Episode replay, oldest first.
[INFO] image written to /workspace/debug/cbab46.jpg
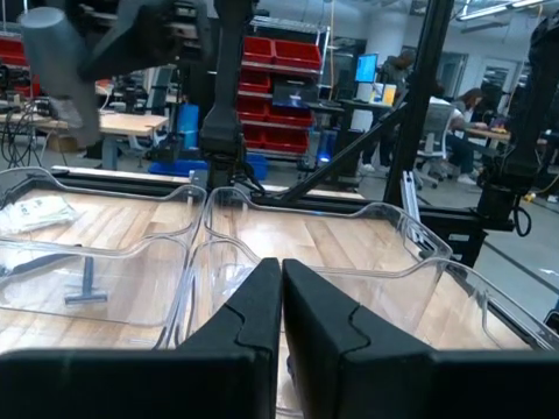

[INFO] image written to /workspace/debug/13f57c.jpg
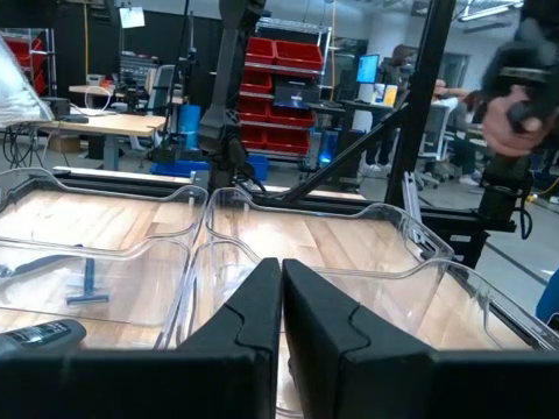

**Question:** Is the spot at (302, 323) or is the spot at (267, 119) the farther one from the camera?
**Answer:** The spot at (267, 119)

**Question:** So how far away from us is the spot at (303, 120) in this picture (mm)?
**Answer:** 3797 mm

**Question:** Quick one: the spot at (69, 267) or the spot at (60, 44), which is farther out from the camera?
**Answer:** The spot at (60, 44)

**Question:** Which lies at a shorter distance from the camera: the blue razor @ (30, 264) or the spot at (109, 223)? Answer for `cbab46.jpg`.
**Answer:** The blue razor @ (30, 264)

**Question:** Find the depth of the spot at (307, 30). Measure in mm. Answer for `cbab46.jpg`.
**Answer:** 4336 mm

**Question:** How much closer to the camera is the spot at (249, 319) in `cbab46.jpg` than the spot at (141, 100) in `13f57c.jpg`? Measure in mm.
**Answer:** 2520 mm

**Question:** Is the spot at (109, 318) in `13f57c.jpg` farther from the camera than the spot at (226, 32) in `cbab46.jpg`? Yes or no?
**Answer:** No

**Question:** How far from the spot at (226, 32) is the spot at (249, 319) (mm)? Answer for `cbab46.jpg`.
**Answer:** 670 mm

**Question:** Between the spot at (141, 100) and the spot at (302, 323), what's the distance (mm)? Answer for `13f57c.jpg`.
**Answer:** 2804 mm

